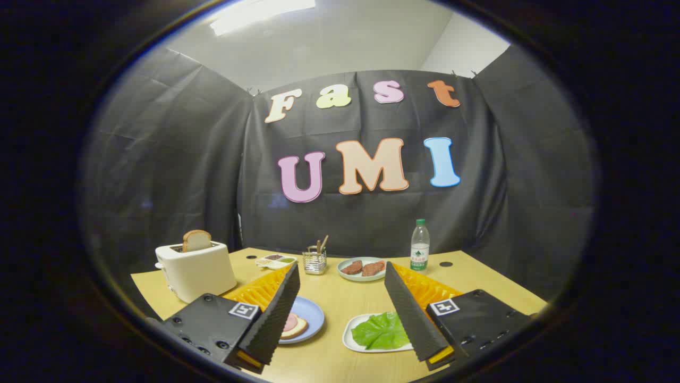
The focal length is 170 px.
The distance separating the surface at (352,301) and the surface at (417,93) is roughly 1312 millimetres.
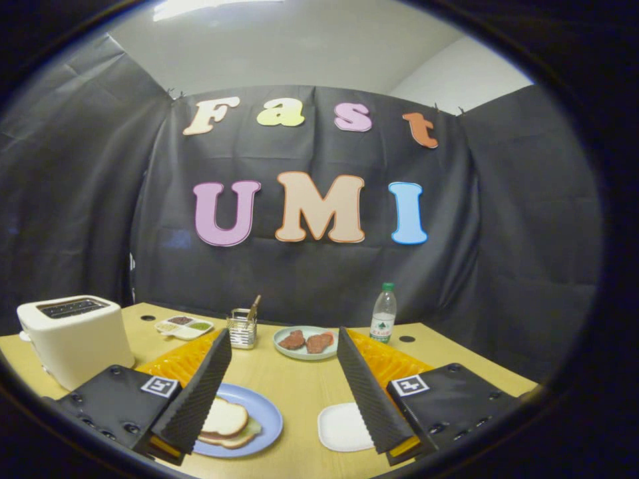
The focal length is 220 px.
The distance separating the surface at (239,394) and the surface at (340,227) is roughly 756 millimetres.
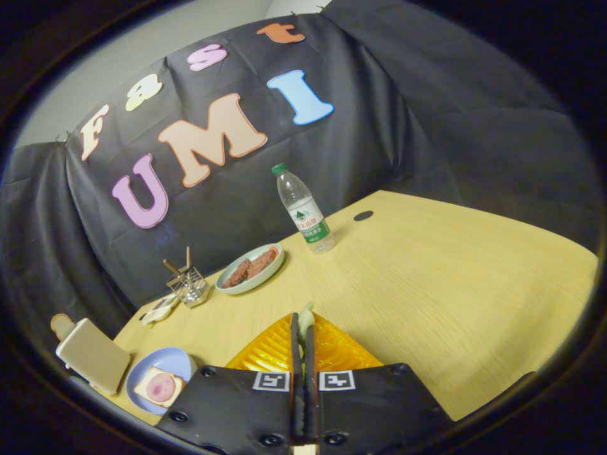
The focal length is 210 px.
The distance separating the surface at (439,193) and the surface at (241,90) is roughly 962 millimetres.
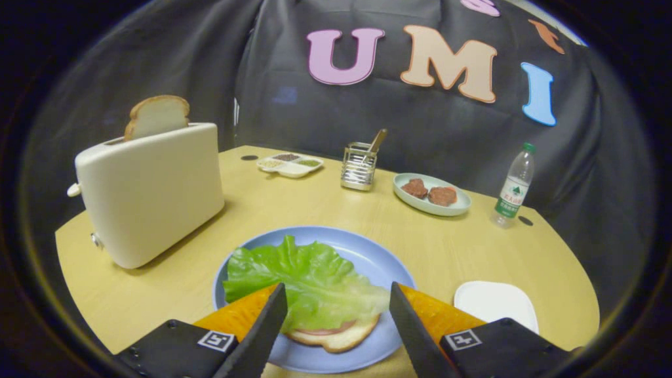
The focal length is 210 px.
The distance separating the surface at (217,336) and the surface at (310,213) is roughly 342 millimetres.
